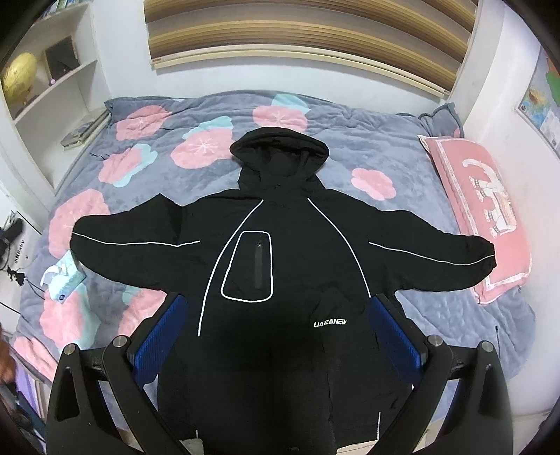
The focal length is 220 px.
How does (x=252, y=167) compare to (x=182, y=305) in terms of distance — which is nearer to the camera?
(x=182, y=305)

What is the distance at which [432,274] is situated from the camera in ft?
1.415

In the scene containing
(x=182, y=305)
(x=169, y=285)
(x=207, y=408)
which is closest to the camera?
(x=182, y=305)

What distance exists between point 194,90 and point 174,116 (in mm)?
158

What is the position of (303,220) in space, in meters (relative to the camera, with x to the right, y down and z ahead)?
(0.055, -0.024, 0.492)

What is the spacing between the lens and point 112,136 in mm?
649

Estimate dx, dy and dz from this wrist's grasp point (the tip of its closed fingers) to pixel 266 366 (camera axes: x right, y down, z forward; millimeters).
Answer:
(-25, 198, 190)

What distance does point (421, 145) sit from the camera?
705 millimetres

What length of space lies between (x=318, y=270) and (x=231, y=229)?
0.679ft

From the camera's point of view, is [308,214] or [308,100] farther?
[308,100]

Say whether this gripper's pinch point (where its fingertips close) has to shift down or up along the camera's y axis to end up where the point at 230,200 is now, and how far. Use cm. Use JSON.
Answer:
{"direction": "up", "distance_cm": 11.1}

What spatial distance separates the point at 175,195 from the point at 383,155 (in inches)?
26.86

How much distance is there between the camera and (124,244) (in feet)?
1.366

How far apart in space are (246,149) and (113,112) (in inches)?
31.02

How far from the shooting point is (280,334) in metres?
0.356

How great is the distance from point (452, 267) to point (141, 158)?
1018 mm

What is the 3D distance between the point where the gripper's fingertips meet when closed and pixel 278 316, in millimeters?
275

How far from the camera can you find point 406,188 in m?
0.598

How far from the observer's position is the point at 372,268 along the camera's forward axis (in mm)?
436

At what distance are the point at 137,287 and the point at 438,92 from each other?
1287mm

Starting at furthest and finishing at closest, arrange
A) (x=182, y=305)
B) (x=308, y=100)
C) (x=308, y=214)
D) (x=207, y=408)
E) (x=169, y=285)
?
1. (x=308, y=100)
2. (x=308, y=214)
3. (x=169, y=285)
4. (x=207, y=408)
5. (x=182, y=305)

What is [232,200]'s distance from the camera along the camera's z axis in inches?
20.06

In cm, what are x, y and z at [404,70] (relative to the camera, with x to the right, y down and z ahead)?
(50.4, -65.0, 57.2)

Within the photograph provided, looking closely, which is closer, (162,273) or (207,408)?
(207,408)

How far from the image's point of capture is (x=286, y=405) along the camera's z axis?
27.0cm

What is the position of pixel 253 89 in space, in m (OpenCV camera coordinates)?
(-0.108, -0.591, 0.751)

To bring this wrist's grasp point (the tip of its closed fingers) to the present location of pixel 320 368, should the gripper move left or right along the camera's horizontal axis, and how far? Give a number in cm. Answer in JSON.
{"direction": "right", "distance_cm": 6.8}
